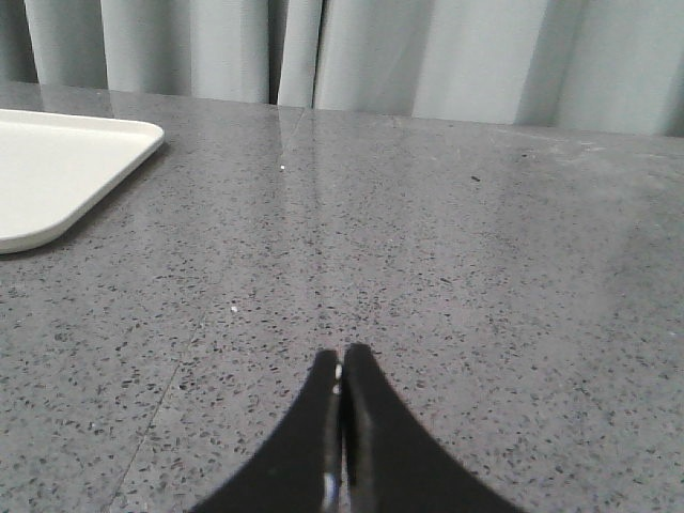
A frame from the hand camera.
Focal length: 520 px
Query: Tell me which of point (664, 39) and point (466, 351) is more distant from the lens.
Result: point (664, 39)
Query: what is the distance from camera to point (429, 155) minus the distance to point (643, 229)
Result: approx. 11 cm
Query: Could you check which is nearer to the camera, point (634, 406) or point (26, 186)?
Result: point (634, 406)
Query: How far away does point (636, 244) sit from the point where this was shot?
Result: approx. 35 cm
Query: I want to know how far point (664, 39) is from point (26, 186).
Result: approx. 63 cm
